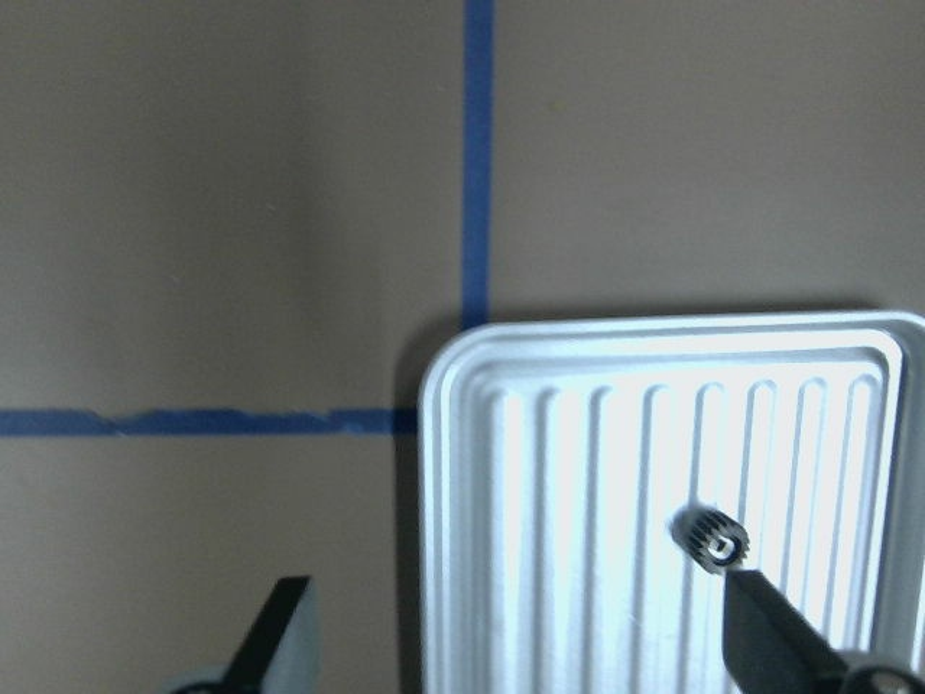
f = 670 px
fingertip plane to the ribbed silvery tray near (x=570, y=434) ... 89 mm
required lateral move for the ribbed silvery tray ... Right
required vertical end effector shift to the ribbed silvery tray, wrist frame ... 16 mm up
